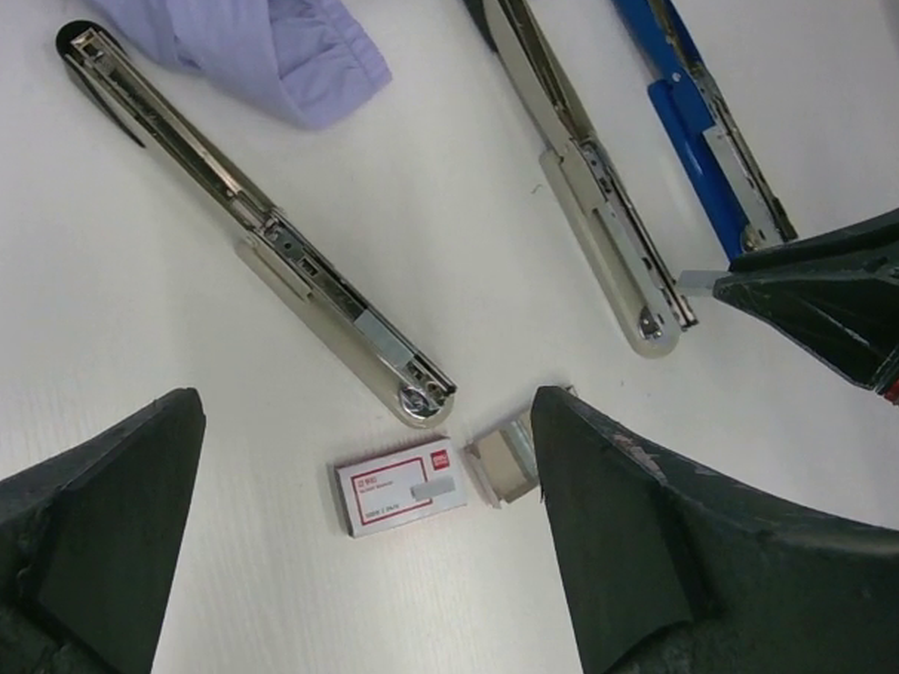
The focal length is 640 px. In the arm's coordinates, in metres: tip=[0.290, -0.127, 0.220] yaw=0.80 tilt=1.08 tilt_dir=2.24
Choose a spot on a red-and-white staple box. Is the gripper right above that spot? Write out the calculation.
Red-and-white staple box: at (401, 487)
Spot straight below the gripper: (276, 424)
Error right in the picture: about 0.068 m
Error up in the picture: about -0.034 m
Picture right, in the arm's axes = (cos(yaw), sin(yaw)) = (cos(0.80), sin(0.80)) = (0.697, 0.717)
Picture up, in the arm's axes = (-sin(yaw), cos(yaw)) = (-0.717, 0.697)
Move = error right * picture right + error up * picture up = 0.068 * (0.697, 0.717) + (-0.034) * (-0.717, 0.697) = (0.072, 0.025) m
Target = tip + move = (0.290, -0.127) + (0.072, 0.025) = (0.362, -0.102) m
Distance to move = sqrt(0.072^2 + 0.025^2) = 0.076 m
Lined up (within 0.02 m)? 0.076 >= 0.02, so no
